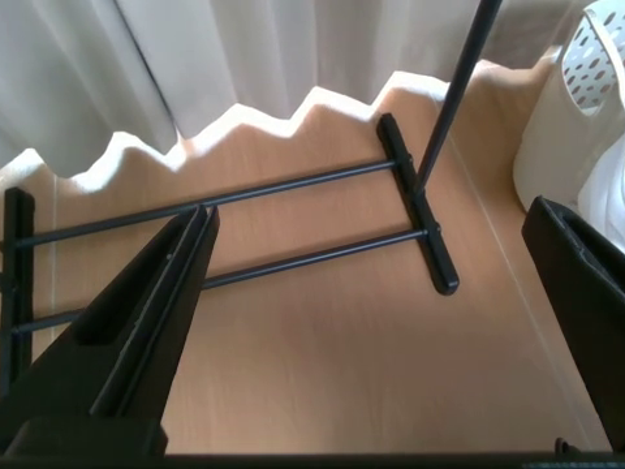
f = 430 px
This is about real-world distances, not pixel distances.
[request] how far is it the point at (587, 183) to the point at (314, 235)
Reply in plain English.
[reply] Straight line: 47.3 centimeters.
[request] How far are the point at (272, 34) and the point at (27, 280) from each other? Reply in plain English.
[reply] roughly 62.6 centimeters
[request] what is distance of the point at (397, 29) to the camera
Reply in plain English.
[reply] Around 85.1 centimeters.
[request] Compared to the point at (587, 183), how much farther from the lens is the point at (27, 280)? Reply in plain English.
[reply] It's 24.5 centimeters farther away.
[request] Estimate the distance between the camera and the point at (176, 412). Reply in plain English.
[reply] The point at (176, 412) sits about 70.9 centimeters away.
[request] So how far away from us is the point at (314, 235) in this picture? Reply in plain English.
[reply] 84.1 centimeters or so.
